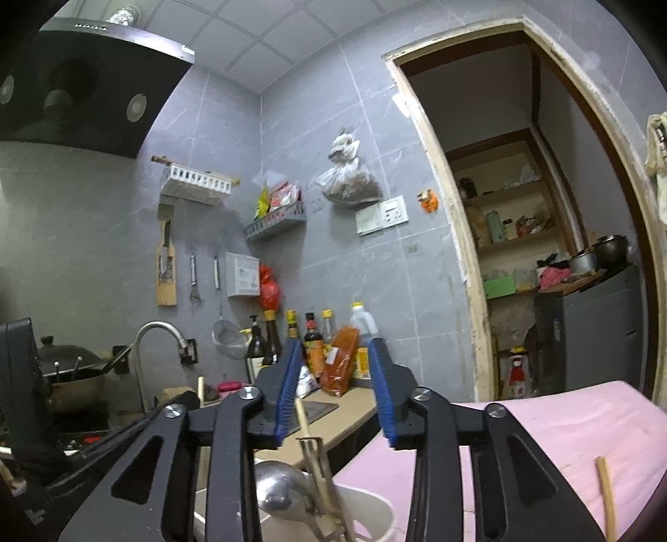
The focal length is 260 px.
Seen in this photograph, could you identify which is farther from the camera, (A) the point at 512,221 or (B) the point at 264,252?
(A) the point at 512,221

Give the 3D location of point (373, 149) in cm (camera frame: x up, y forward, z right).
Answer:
(44.7, 80.1, 14.8)

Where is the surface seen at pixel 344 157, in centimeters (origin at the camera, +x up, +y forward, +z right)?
(39.6, 77.3, 4.5)

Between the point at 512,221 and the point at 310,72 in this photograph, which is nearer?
the point at 310,72

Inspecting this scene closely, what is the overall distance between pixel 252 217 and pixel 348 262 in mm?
499

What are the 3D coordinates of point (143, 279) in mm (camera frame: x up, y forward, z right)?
(-4, 631, -573)

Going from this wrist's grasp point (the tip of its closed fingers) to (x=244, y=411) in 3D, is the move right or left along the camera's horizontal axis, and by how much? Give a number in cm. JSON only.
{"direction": "left", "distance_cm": 2.8}

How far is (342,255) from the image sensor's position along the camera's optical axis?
0.86 meters

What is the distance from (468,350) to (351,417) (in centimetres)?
37.3

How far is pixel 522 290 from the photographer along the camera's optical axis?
1426 mm

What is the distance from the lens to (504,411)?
0.202ft

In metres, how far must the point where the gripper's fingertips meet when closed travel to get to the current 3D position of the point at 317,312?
0.79

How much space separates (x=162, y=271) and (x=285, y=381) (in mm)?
783

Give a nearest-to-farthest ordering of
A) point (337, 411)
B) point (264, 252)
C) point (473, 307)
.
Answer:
point (337, 411), point (473, 307), point (264, 252)

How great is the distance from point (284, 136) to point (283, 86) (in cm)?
40.9

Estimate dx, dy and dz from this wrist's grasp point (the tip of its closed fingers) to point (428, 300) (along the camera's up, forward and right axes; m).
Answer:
(-0.026, 0.558, 0.274)

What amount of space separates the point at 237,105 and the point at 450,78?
1369mm

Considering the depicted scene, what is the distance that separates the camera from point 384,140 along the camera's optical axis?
77.9 cm

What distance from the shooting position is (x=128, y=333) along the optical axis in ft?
1.83

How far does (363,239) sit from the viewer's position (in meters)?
0.81

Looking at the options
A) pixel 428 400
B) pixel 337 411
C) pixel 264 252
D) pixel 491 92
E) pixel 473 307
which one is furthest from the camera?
pixel 491 92

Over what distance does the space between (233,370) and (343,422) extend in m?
0.52

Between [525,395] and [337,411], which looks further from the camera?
[525,395]

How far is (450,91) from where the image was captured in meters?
1.31

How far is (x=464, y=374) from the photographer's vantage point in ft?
2.01

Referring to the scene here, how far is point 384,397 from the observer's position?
0.08m

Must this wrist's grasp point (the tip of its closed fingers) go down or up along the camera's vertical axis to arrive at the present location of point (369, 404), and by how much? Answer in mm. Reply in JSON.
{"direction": "down", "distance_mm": 260}
